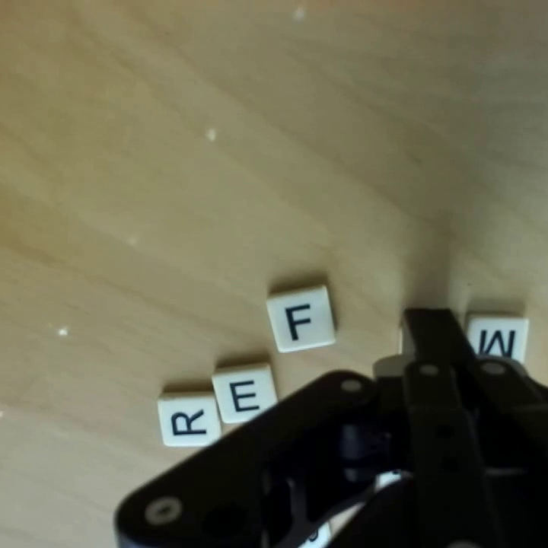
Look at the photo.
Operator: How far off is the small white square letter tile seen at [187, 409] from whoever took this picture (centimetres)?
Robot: 18.2 centimetres.
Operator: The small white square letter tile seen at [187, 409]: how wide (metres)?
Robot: 0.019 metres.
